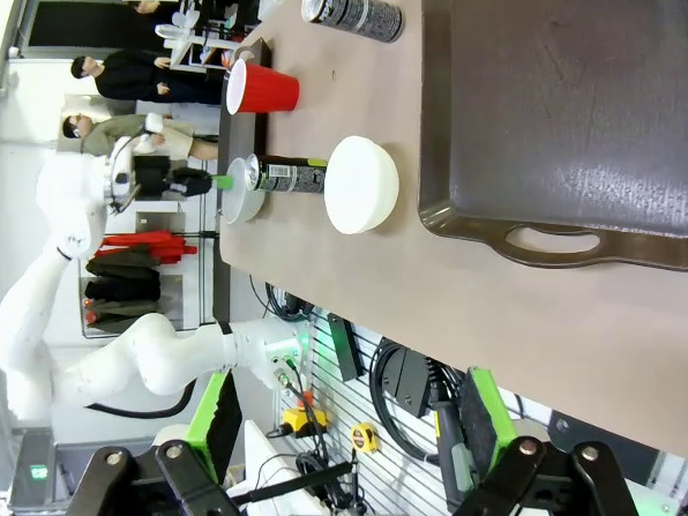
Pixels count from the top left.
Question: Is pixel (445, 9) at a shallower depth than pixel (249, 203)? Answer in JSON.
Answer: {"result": true}

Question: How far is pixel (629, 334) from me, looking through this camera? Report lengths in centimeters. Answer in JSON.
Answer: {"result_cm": 25.0}

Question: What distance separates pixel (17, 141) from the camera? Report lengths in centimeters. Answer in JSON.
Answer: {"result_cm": 287.1}

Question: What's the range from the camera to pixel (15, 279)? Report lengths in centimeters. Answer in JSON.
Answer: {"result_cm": 303.7}

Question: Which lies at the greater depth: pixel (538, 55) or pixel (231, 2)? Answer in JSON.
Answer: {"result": "pixel (231, 2)"}

